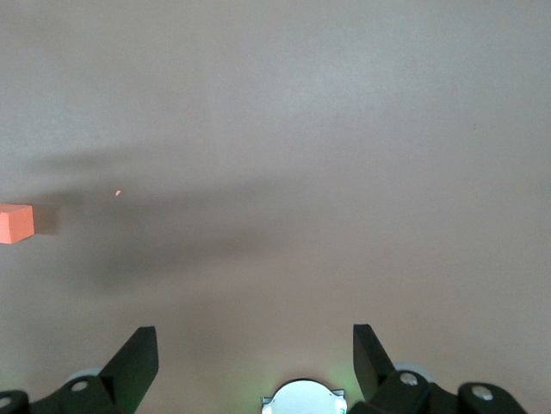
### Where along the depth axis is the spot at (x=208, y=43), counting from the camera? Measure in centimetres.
The spot at (x=208, y=43) sits about 57.6 centimetres away.

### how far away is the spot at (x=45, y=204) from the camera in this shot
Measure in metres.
About 0.656 metres.

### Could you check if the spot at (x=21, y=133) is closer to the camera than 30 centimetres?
Nope.

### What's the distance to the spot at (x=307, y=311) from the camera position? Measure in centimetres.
The camera is 69.7 centimetres from the spot at (x=307, y=311).

